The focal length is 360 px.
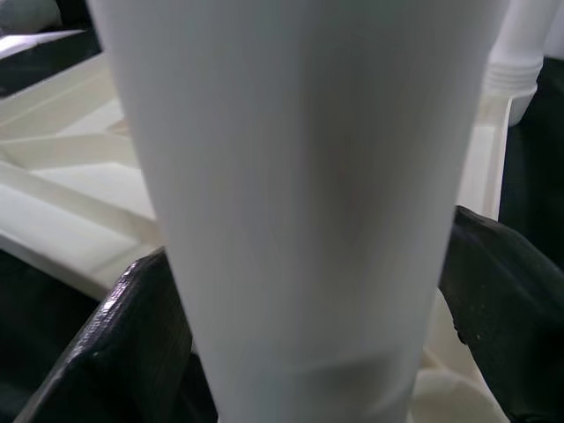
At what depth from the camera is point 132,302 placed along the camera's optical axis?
0.065 m

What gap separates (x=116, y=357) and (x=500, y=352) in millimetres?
66

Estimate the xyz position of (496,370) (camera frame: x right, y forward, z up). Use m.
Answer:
(0.039, 0.065, -0.030)

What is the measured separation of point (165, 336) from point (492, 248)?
6.5 cm

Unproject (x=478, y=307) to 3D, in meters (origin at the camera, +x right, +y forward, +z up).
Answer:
(0.038, 0.069, -0.019)

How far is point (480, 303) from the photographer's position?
0.068 m

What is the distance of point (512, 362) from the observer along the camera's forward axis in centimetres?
6.2

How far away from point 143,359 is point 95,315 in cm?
1.1

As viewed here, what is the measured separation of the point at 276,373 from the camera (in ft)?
0.206

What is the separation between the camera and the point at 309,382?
0.062 meters

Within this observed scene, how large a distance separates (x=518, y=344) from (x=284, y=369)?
0.040m

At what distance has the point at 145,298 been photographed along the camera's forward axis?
6.6 centimetres

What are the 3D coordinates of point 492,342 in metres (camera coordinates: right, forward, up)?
(0.039, 0.066, -0.025)

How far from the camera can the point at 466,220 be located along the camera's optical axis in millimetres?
78

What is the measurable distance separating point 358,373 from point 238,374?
0.072ft

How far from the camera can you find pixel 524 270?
63 millimetres

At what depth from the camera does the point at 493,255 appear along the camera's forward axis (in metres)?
0.068

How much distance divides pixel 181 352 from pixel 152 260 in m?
0.020
